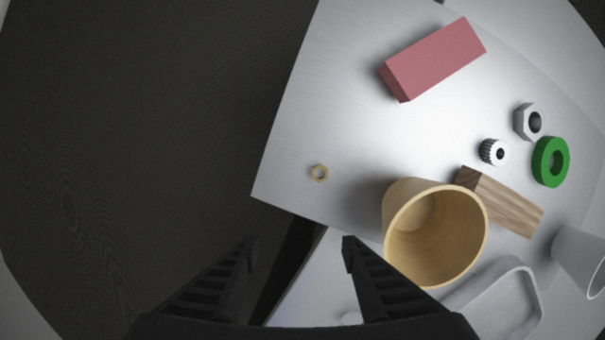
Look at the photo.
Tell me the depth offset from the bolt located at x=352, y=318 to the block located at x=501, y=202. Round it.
-8 cm
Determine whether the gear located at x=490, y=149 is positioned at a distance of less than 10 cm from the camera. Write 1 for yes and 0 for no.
0
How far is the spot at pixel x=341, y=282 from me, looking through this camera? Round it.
27 cm
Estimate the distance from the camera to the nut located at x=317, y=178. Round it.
25 cm
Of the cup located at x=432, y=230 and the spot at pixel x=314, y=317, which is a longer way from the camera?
The spot at pixel x=314, y=317
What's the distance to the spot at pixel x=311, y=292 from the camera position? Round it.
28 cm
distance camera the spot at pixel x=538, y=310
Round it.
23 cm
